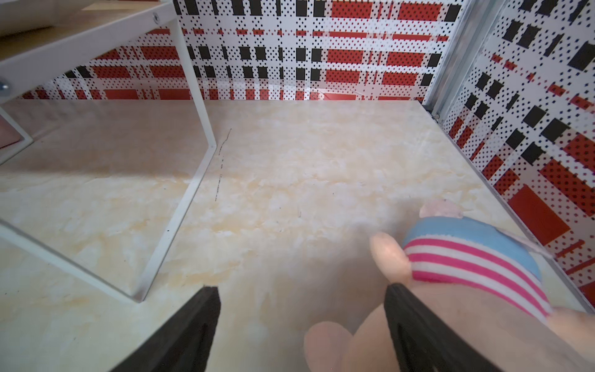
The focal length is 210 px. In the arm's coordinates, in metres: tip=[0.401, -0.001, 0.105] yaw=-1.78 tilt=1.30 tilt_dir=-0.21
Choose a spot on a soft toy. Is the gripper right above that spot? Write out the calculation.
Soft toy: pixel (476, 257)
Going straight down, the gripper lands at: (299, 351)
Gap right in the picture ≈ 0.108 m
Gap up in the picture ≈ 0.031 m
Picture right, in the arm's axes = (cos(yaw), sin(yaw)) = (cos(-1.78), sin(-1.78)) = (-0.208, -0.978)
Picture up, in the arm's axes = (-sin(yaw), cos(yaw)) = (0.978, -0.208)
Move = gap right × picture right + gap up × picture up = 0.108 × (-0.208, -0.978) + 0.031 × (0.978, -0.208) = (0.008, -0.112) m
Goal = tip + move = (0.401, -0.001) + (0.008, -0.112) = (0.409, -0.113) m
Length of the move = √(0.008² + (-0.112)²) = 0.112 m
Lined up (within 0.02 m)? 0.112 ≥ 0.02, so no
